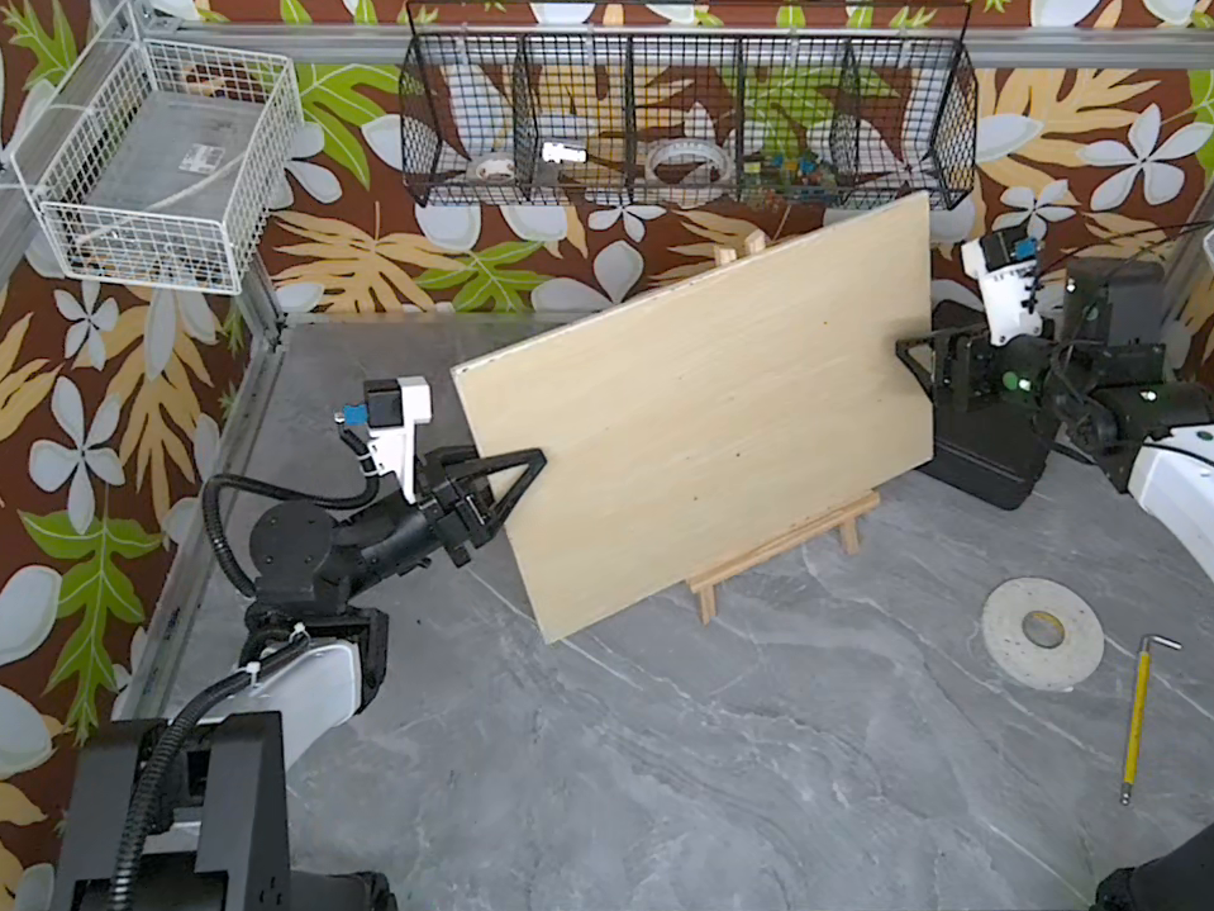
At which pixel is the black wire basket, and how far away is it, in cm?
(636, 99), 98.6 cm
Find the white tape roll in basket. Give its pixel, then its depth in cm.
(684, 160), 100.0 cm
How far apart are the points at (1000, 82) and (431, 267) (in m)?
0.72
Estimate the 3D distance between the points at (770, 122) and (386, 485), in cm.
57.7
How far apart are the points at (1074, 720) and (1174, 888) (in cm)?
29.0
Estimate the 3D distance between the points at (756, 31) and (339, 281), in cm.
63.1
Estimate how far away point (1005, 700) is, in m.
0.91
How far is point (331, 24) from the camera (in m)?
0.95
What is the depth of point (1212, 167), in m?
1.09
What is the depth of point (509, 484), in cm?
74.8
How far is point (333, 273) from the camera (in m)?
1.22
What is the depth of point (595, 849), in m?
0.82
